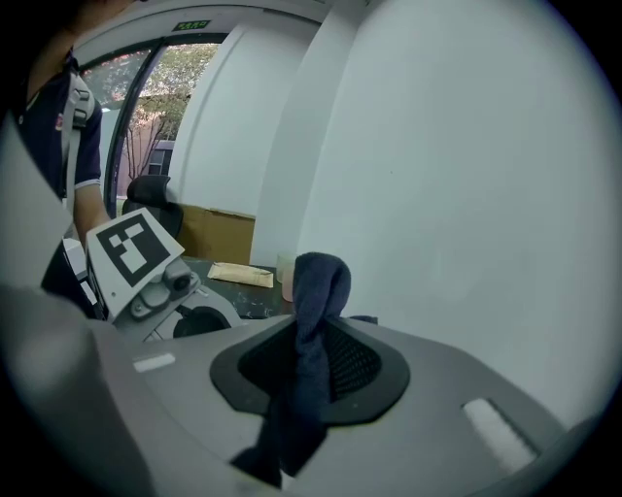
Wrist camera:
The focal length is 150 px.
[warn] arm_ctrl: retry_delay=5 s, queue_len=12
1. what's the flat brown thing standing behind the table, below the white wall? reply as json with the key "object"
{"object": "cardboard"}
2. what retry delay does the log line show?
the retry delay is 5 s.
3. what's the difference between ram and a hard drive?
ram holds data temporarily while the computer is running, while a hard drive keeps it even when the power is off.
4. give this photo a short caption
dark fabric held near a white wall
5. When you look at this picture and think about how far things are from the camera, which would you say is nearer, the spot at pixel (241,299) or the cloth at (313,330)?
The cloth at (313,330)
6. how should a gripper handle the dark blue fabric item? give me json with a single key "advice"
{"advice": "pinch a fold of it firmly, lift slowly, and keep the loose end from snagging"}
